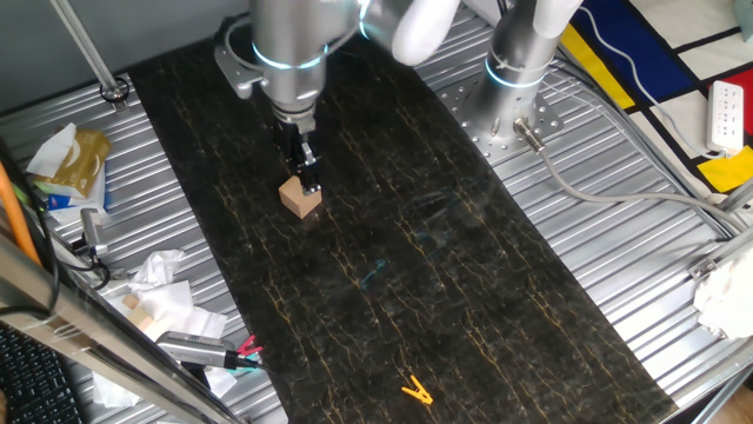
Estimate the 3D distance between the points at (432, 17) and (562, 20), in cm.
38.6
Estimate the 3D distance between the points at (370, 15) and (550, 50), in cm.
46.0
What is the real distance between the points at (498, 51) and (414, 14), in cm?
43.0
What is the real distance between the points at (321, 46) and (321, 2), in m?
0.07
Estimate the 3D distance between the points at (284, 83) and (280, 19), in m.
0.11
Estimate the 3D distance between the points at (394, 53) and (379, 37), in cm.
2.9
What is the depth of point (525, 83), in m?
1.07
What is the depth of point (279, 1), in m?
0.64
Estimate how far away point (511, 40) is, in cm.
99.7
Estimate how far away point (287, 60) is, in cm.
71.2
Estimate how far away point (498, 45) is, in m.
1.03
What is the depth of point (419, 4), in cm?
65.6
